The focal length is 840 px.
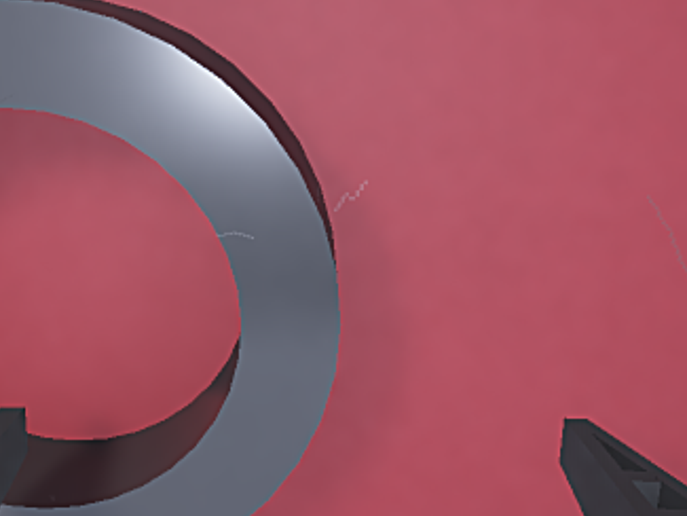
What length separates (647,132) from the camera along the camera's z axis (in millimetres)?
163

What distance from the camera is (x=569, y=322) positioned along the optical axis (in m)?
0.175

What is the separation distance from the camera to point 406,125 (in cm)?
16.0

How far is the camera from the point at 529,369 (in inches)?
7.03

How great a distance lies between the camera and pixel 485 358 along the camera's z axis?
177 millimetres

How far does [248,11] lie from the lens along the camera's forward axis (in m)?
0.152

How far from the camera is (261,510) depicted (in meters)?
0.187

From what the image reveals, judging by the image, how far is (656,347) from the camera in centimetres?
17.8

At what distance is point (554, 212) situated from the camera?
0.549ft
